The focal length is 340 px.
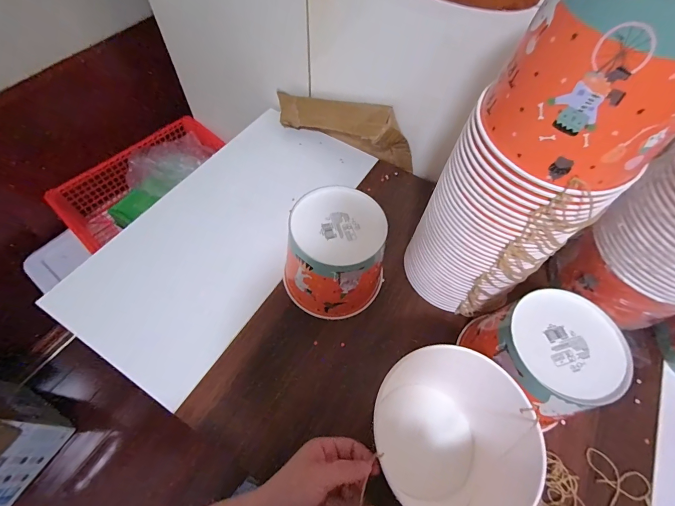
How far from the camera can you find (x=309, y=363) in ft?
1.59

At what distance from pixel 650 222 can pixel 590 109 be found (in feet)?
0.77

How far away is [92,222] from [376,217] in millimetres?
912

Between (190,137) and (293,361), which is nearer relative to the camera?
(293,361)

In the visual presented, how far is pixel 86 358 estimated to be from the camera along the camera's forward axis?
1.14 m

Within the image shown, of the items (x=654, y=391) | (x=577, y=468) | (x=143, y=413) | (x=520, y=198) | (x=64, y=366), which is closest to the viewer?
(x=520, y=198)

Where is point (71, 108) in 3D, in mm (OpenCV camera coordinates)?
(-650, -352, 815)

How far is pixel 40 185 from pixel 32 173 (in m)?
0.04

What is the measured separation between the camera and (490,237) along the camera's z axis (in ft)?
1.27

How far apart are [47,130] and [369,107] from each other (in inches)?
30.21

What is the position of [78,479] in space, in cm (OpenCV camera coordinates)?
(-87.8, 76.9, 113.4)

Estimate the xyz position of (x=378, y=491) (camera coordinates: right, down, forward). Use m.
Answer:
(0.037, 0.216, 0.306)

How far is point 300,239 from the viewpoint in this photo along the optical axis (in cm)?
43.9

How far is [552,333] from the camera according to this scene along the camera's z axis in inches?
15.58

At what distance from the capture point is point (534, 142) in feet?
0.92

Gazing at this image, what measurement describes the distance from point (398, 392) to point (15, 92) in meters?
0.92

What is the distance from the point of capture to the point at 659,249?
1.242ft

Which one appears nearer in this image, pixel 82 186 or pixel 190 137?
pixel 82 186

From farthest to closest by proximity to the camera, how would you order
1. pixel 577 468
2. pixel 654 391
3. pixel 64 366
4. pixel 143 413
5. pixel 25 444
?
pixel 143 413 > pixel 64 366 > pixel 25 444 > pixel 654 391 > pixel 577 468

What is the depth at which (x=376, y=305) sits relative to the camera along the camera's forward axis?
52.8 centimetres

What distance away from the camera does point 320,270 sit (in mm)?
433

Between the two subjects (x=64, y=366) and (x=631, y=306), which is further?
(x=64, y=366)

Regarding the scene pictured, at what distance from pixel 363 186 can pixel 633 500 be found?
0.60 m
